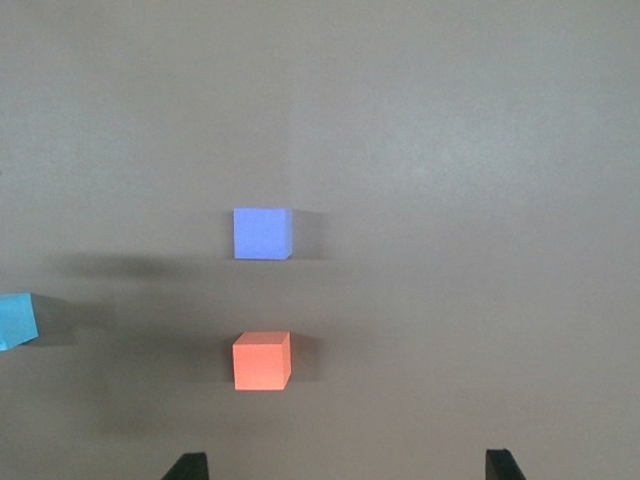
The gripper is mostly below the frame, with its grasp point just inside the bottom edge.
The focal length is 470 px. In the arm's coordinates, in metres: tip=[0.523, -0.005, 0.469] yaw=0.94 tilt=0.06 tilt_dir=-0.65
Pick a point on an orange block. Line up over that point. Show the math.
Orange block: pixel (261, 353)
Where the gripper would land: (367, 270)
Error right in the image ~ -0.134 m
Error up in the image ~ -0.095 m
Image right, in the arm's axes = (cos(yaw), sin(yaw)) = (cos(0.94), sin(0.94)) = (0.590, 0.808)
Image up, in the arm's axes = (-sin(yaw), cos(yaw)) = (-0.808, 0.590)
Move = error right * image right + error up * image up = -0.134 * (0.590, 0.808) + (-0.095) * (-0.808, 0.590) = (-0.002, -0.164) m
New position = tip + move = (0.523, -0.005) + (-0.002, -0.164) = (0.521, -0.169) m
Length of the move = sqrt((-0.002)**2 + (-0.164)**2) = 0.164 m
Lined up to begin with (within 0.02 m)? 0.164 >= 0.02, so no
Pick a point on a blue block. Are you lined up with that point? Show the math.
Blue block: pixel (261, 230)
Where the gripper would land: (367, 270)
Error right in the image ~ -0.123 m
Error up in the image ~ 0.058 m
Image right, in the arm's axes = (cos(yaw), sin(yaw)) = (cos(0.94), sin(0.94)) = (0.590, 0.808)
Image up, in the arm's axes = (-sin(yaw), cos(yaw)) = (-0.808, 0.590)
Move = error right * image right + error up * image up = -0.123 * (0.590, 0.808) + 0.058 * (-0.808, 0.590) = (-0.119, -0.065) m
New position = tip + move = (0.523, -0.005) + (-0.119, -0.065) = (0.404, -0.070) m
Length of the move = sqrt((-0.119)**2 + (-0.065)**2) = 0.136 m
Lined up (within 0.02 m)? 0.136 >= 0.02, so no
